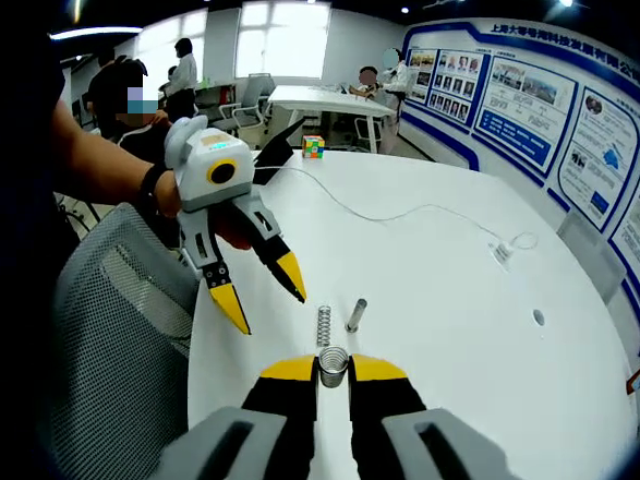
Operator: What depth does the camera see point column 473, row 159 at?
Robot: It's roughly 2188 millimetres from the lens.
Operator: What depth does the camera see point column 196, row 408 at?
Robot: It's roughly 171 millimetres from the lens.
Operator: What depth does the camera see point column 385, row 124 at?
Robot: It's roughly 2235 millimetres from the lens.
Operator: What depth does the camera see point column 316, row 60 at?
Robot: It's roughly 3284 millimetres from the lens.
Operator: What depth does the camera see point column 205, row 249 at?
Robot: It's roughly 186 millimetres from the lens.
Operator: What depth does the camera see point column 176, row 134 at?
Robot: It's roughly 153 millimetres from the lens.
